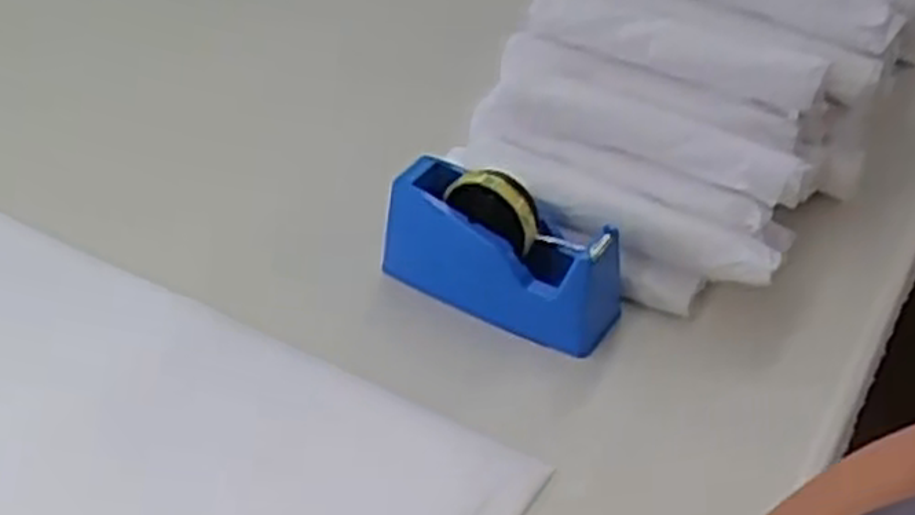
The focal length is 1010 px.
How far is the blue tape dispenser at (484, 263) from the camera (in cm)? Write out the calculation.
Edges: (387, 207), (622, 304)
Real size ≈ 22.3 cm
Size in the image = √((622 - 387)² + (304 - 207)²) = 254 px
Depth = focal length × real size / size in the image = 1010 × 22.3 / 254 = 88.7 cm
